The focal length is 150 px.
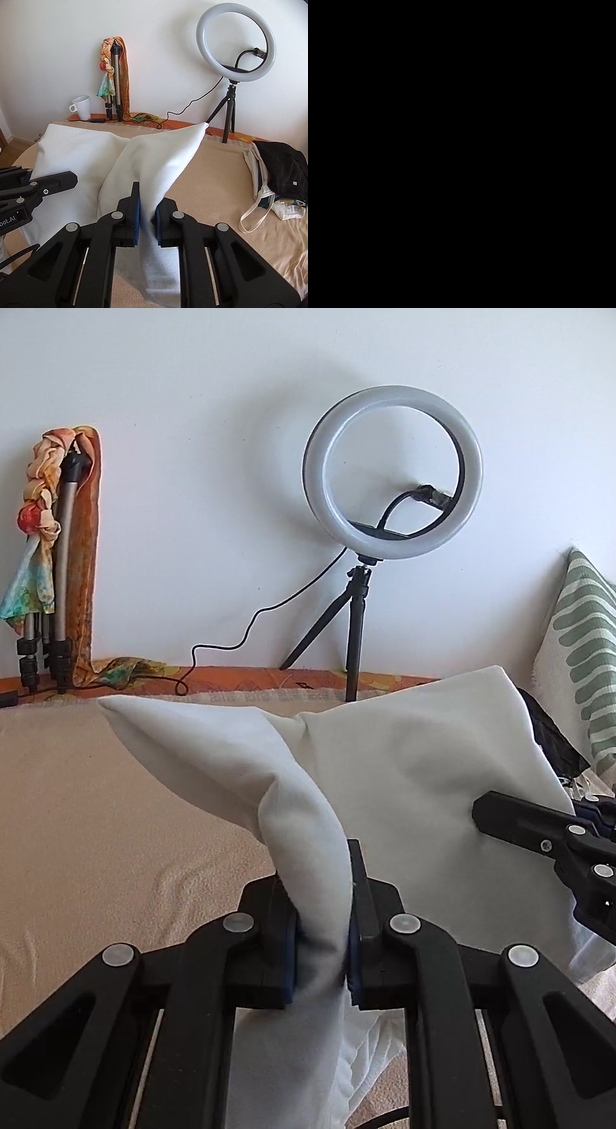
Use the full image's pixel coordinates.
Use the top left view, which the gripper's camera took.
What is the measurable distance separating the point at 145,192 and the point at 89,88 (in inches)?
24.46

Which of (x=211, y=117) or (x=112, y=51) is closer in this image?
(x=112, y=51)

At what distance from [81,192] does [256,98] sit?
0.60m

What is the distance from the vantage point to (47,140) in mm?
123

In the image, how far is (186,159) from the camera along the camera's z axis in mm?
119

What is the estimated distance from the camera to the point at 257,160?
13.25 inches

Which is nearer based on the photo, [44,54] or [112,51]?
[112,51]

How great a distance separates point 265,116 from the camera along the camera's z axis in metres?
0.46

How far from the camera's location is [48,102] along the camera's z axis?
0.65 metres

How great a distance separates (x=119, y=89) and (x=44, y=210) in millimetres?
477

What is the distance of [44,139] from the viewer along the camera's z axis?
122mm

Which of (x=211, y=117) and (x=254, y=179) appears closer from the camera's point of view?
(x=254, y=179)

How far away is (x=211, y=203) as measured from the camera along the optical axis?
0.29m

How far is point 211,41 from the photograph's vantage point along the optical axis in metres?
0.35

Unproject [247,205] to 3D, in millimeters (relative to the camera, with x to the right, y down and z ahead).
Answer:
(223, 123, 280)

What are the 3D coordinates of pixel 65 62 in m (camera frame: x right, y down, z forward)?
(-0.396, -0.417, 0.481)

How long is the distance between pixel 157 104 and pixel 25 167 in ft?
1.80

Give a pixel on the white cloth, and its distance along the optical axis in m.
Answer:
(162, 156), 0.125 m
